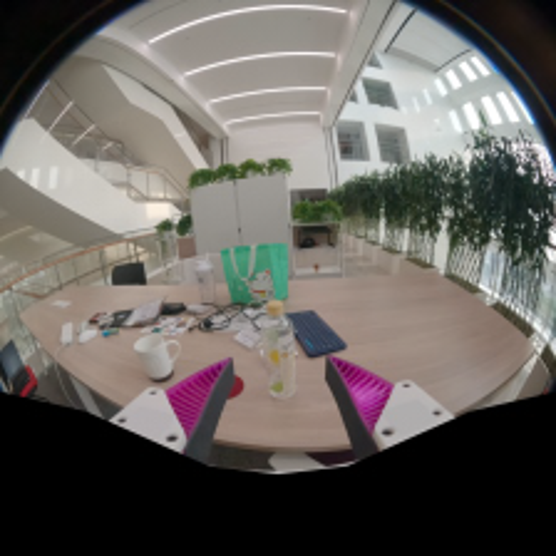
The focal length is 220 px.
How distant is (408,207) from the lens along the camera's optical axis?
2672mm

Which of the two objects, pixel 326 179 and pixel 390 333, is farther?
pixel 326 179

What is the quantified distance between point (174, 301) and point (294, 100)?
832.8cm

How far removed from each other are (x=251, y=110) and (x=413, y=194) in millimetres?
7283

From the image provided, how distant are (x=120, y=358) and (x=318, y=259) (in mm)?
3429

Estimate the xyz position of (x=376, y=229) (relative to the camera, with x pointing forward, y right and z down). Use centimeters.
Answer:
(420.8, 207.5, -100.2)

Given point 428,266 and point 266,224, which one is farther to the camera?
point 266,224

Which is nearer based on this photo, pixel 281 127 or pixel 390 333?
pixel 390 333

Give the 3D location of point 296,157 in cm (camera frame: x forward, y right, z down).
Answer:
(762.7, 72.9, -469.2)

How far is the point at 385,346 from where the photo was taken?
0.550 m

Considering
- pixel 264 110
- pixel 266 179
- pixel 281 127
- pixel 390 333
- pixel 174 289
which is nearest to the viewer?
pixel 390 333

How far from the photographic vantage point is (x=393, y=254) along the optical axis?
129.70 inches

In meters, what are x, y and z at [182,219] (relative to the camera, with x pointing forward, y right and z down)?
(3.490, -1.689, -1.011)

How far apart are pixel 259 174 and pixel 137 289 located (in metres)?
2.578

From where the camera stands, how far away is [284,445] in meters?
0.296

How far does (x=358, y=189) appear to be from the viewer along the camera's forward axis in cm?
427.9

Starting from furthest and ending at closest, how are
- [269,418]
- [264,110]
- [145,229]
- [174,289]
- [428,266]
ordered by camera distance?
[264,110] > [145,229] > [428,266] > [174,289] > [269,418]

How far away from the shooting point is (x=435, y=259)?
2354 millimetres

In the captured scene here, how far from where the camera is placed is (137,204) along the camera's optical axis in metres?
4.325

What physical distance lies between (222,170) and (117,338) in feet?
10.285

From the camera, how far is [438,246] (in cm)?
227.9

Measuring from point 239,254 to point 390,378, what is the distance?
2.351 ft

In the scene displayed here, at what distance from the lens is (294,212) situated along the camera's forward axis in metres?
3.290
